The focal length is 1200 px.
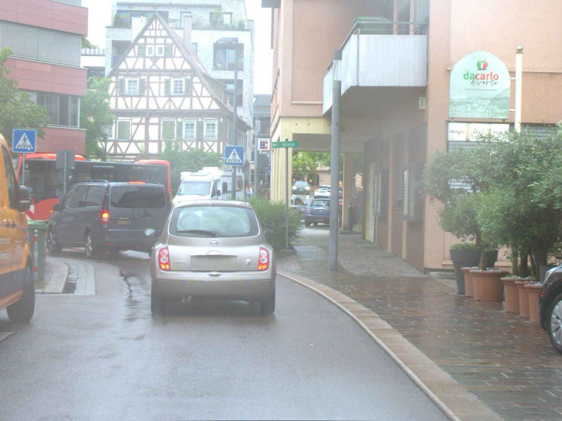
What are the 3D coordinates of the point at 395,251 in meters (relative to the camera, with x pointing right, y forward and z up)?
(2.90, 30.42, -1.02)

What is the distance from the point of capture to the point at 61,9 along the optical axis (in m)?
57.0

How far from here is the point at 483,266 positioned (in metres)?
19.6

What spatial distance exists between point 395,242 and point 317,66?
18.0 feet

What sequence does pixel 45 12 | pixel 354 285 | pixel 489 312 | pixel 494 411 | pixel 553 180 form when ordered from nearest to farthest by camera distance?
pixel 494 411
pixel 553 180
pixel 489 312
pixel 354 285
pixel 45 12

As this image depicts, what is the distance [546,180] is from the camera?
13.5 m

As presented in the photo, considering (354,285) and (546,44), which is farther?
(546,44)

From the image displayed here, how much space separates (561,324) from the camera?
11.6 meters

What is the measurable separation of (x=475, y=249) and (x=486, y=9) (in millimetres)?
5981

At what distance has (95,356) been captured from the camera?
11.5 metres

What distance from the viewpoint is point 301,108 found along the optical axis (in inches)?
1286

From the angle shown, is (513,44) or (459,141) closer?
(459,141)

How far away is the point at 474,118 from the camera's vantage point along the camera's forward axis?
65.8 ft

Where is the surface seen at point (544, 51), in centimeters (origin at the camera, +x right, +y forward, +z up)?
(515, 2356, 309)

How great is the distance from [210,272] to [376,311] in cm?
233

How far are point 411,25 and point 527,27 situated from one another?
20.9ft

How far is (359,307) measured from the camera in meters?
16.7

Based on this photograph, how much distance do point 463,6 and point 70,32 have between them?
3716 centimetres

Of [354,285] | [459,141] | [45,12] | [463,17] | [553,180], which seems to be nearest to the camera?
[553,180]

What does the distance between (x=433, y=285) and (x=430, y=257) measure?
286cm

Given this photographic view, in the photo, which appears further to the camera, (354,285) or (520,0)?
(520,0)

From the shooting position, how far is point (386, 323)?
1454cm

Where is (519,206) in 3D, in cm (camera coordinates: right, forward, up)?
(280, 1420, 5)
